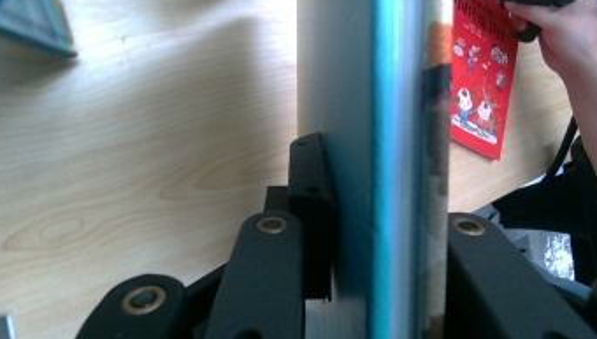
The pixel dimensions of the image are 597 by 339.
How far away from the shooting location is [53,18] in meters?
0.235

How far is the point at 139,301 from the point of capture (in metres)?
0.061

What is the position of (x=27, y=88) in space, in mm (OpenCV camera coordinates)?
(-175, -52, 248)

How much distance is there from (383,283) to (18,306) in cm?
27.6

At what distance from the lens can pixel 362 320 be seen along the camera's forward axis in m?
0.065

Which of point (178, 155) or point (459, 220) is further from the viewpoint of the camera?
point (178, 155)

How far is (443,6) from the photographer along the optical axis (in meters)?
0.056

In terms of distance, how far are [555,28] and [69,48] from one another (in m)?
0.459

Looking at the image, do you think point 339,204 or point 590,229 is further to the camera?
point 590,229

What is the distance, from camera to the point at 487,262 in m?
0.065

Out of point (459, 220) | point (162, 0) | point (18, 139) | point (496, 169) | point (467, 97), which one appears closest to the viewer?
point (459, 220)

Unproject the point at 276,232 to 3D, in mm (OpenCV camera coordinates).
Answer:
(-4, 12, 75)

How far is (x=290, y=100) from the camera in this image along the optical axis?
1.116 feet

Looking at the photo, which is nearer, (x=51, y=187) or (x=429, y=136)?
(x=429, y=136)

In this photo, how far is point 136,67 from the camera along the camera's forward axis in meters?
0.279

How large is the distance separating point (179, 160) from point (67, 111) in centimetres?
8.1

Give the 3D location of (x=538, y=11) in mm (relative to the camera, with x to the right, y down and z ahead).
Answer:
(257, -170, 396)

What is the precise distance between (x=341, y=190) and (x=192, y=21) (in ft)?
0.866

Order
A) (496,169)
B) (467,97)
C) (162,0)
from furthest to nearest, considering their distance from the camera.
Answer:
(496,169), (467,97), (162,0)

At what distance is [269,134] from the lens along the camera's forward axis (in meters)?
0.330

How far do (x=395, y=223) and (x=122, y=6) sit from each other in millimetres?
286

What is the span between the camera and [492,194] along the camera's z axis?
48.2 centimetres

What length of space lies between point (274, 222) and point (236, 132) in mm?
244
